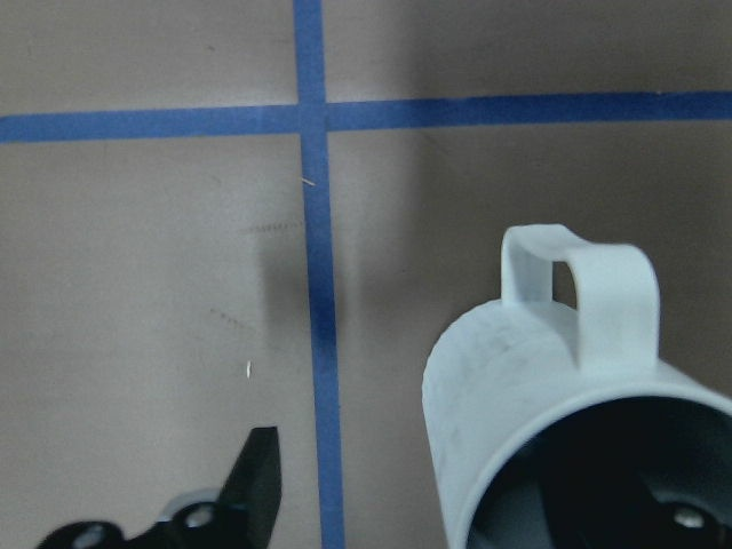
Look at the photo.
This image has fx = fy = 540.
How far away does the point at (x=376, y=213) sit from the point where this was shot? About 20.4 centimeters
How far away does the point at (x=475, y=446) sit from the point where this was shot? About 13.5 centimeters
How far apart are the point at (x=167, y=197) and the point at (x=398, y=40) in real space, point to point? About 10.3 centimeters
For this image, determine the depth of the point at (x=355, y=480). About 23.2 centimeters
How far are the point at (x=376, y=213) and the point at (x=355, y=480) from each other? About 11.7 centimeters
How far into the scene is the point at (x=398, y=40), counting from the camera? About 19.0 centimeters
